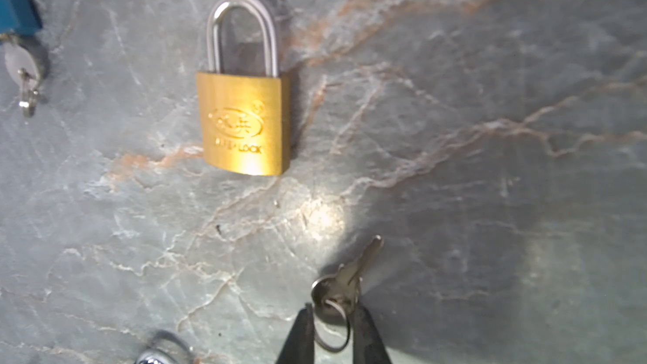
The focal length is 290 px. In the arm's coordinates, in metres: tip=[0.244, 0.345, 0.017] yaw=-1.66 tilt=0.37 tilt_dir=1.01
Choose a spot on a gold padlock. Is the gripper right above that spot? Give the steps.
Gold padlock: pixel (244, 105)
Spot straight below the gripper: (329, 325)
Gap right in the picture ≈ -0.020 m
Gap up in the picture ≈ 0.066 m
Picture right, in the arm's axes = (cos(yaw), sin(yaw)) = (cos(-1.66), sin(-1.66)) = (-0.089, -0.996)
Picture up, in the arm's axes = (-sin(yaw), cos(yaw)) = (0.996, -0.089)
Move = gap right · picture right + gap up · picture up = -0.020 · (-0.089, -0.996) + 0.066 · (0.996, -0.089) = (0.068, 0.014) m
Target = tip + move = (0.244, 0.345) + (0.068, 0.014) = (0.312, 0.359) m
Distance to move = √(0.068² + 0.014²) = 0.069 m
Lined up (within 0.02 m)? 0.069 ≥ 0.02, so no
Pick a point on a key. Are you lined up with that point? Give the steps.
Key: pixel (338, 288)
Spot straight below the gripper: (329, 325)
Gap right in the picture ≈ 0.002 m
Gap up in the picture ≈ 0.011 m
Picture right, in the arm's axes = (cos(yaw), sin(yaw)) = (cos(-1.66), sin(-1.66)) = (-0.089, -0.996)
Picture up, in the arm's axes = (-sin(yaw), cos(yaw)) = (0.996, -0.089)
Move = gap right · picture right + gap up · picture up = 0.002 · (-0.089, -0.996) + 0.011 · (0.996, -0.089) = (0.011, -0.003) m
Target = tip + move = (0.244, 0.345) + (0.011, -0.003) = (0.255, 0.342) m
Distance to move = √(0.011² + (-0.003)²) = 0.011 m
Lined up (within 0.02 m)? 0.011 < 0.02, so yes
